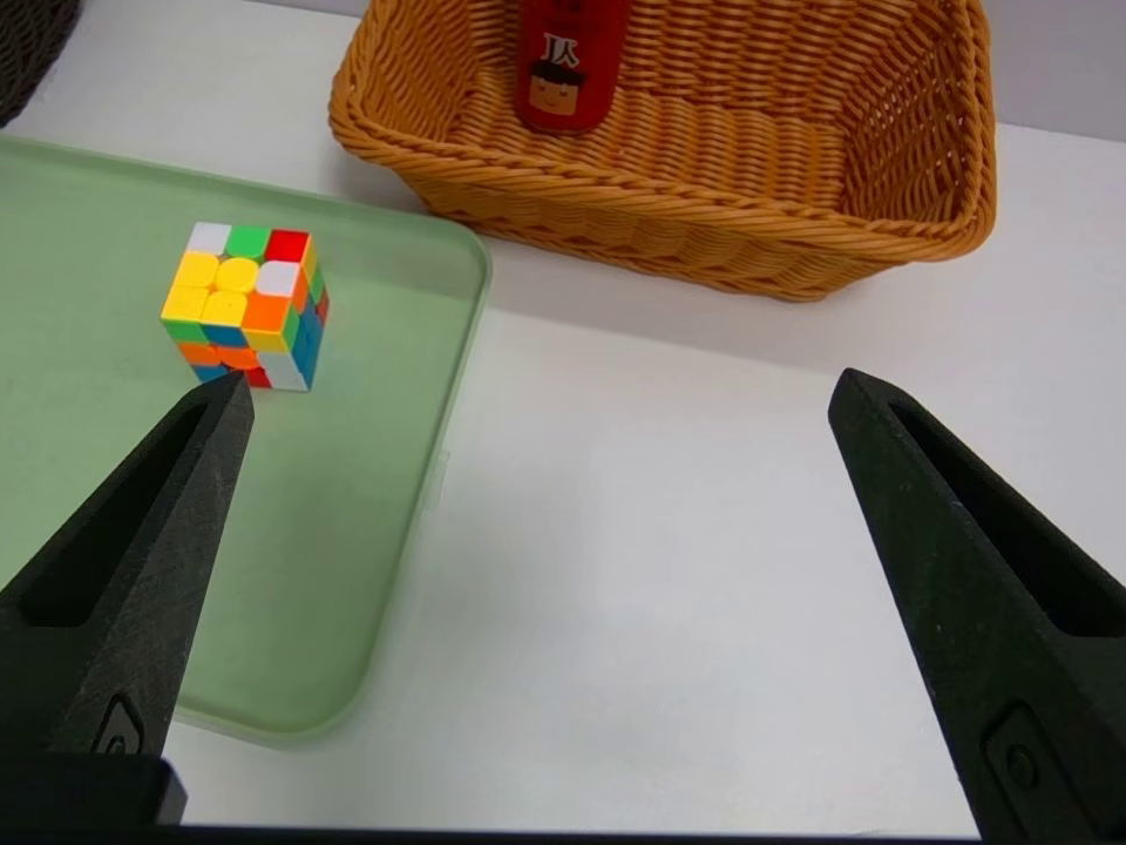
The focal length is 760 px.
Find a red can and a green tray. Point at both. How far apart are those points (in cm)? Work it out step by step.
Red can: pixel (563, 107), depth: about 41.9 cm
Green tray: pixel (15, 379), depth: about 38.0 cm
Difference in the image plane: about 31.9 cm
Depth difference = 41.9 - 38.0 = 3.9 cm
Straight-line distance = sqrt(difference in the image plane^2 + depth difference^2) = sqrt(31.9^2 + 3.9^2) = 32.1 cm
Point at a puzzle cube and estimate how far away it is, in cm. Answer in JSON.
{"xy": [245, 315], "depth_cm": 32.9}
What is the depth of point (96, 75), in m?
0.49
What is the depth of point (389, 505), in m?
0.35
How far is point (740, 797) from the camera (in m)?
0.29
